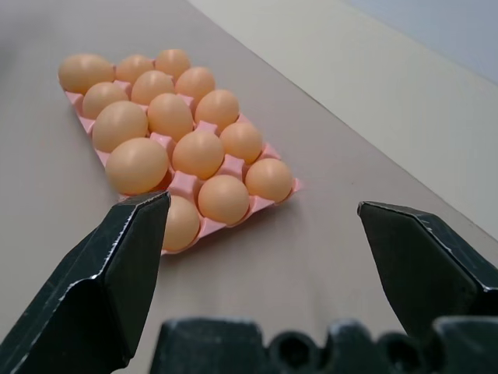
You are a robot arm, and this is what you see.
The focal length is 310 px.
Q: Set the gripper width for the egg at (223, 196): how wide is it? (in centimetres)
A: ~3.8 centimetres.
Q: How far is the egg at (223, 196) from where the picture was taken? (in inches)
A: ~8.7 inches.
